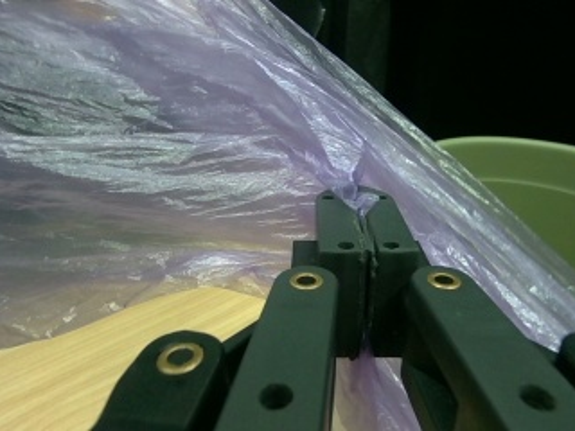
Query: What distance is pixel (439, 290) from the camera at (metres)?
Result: 0.070
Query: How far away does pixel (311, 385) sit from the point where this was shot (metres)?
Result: 0.052
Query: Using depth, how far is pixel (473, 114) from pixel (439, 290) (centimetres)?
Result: 124.9
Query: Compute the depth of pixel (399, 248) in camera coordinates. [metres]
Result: 0.082
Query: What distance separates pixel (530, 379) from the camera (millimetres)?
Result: 49
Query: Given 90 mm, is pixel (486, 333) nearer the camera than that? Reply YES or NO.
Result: YES
